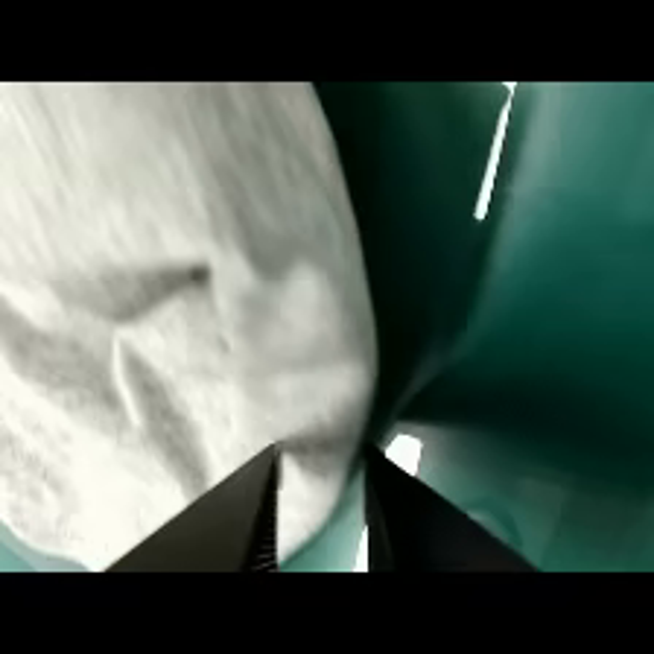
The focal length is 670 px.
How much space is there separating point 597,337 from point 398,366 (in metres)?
0.036

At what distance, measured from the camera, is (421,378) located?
0.422 feet

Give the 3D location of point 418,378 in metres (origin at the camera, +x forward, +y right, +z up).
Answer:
(0.129, 0.026, -0.003)

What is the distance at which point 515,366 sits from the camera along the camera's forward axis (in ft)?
0.381

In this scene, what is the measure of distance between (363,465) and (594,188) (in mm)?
73

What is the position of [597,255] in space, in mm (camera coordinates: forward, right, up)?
(99, 46, 16)

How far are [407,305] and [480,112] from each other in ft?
0.118

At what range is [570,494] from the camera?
12.3cm

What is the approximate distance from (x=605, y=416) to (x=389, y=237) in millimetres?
47

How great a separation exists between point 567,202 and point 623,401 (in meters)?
0.034

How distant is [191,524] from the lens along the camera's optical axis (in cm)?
12.1

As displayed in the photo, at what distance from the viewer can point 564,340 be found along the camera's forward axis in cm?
10.9

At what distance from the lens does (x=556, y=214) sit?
0.100 m

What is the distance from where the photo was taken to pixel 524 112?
0.095m

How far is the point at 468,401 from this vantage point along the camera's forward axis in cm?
12.6

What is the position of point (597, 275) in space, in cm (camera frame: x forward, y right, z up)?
(10.1, 4.7, 1.3)

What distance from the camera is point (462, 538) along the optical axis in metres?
0.113
